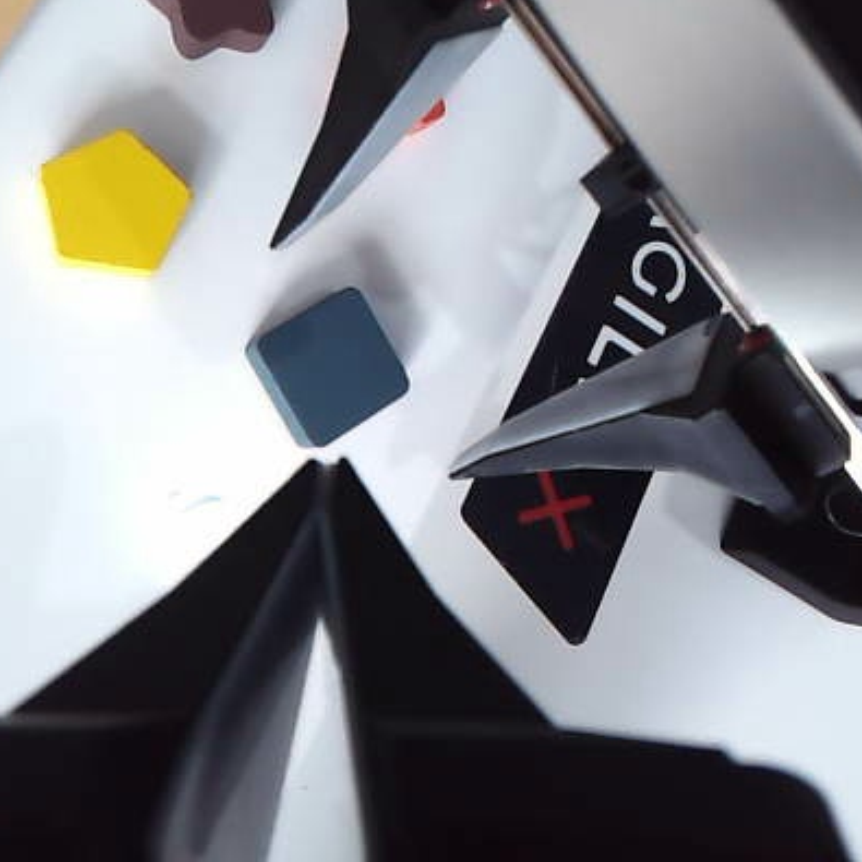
In reality, the dark slate-blue cube is 3.7cm wide.
A gripper closing on the yellow pentagon block seen at (114, 201) needs an opening of about 3.7cm.
The z-distance from the camera to the yellow pentagon block seen at (114, 201) is 25.8cm.
